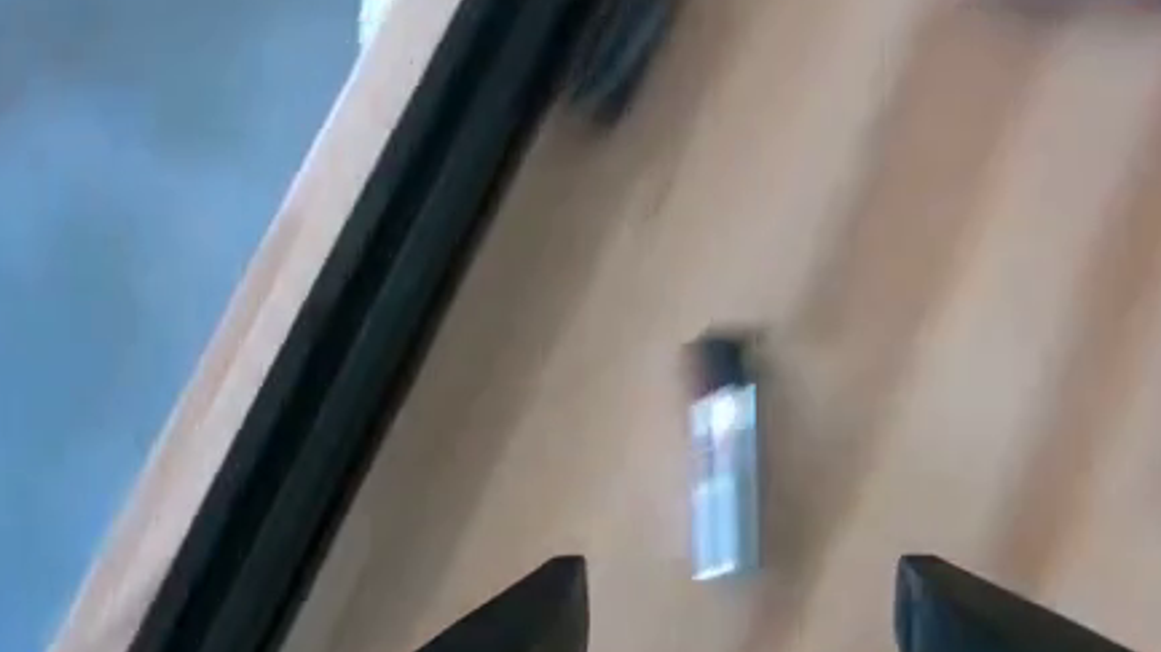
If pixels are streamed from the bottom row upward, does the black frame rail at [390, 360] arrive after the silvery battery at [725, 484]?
Yes.
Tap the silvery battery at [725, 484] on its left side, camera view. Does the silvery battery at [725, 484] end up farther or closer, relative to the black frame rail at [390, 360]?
Farther.
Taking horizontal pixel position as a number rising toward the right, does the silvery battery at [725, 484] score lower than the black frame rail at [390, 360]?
No.
